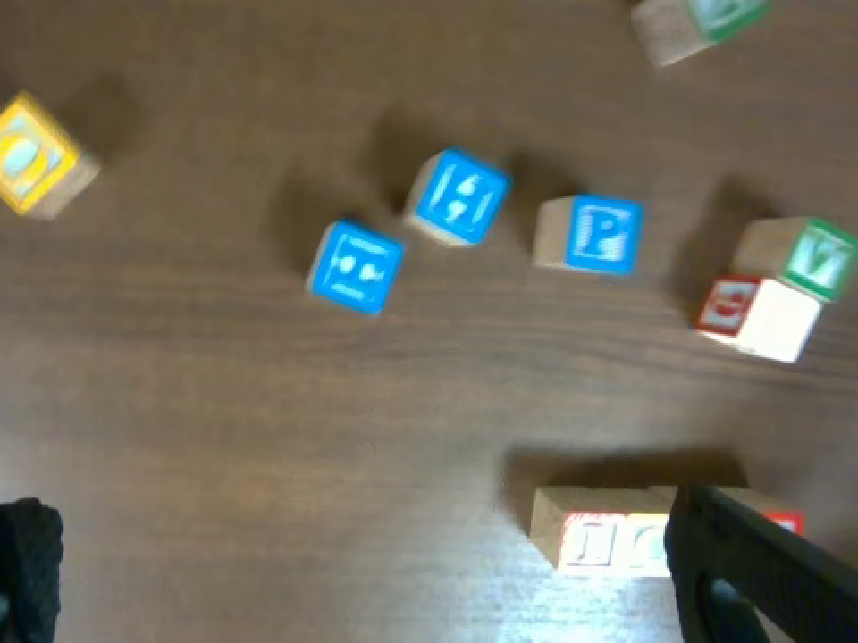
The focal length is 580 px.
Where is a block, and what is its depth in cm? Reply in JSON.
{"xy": [25, 158], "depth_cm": 21.7}
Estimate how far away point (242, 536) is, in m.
0.276
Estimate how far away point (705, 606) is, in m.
0.083
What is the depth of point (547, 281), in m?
0.279
